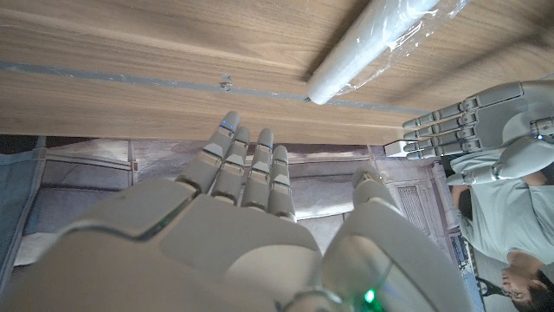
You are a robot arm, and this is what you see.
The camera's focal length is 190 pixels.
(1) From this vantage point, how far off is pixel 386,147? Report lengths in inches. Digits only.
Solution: 31.7
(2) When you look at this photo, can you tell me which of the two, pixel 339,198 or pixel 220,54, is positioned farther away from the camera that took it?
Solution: pixel 339,198
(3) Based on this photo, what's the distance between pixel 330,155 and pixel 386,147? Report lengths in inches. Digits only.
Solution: 11.4
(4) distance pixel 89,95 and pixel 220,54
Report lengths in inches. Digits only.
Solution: 9.4
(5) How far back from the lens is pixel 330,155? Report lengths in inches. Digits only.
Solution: 27.2
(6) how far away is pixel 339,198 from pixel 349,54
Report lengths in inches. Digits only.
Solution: 19.0
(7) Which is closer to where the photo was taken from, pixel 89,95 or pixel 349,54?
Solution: pixel 349,54
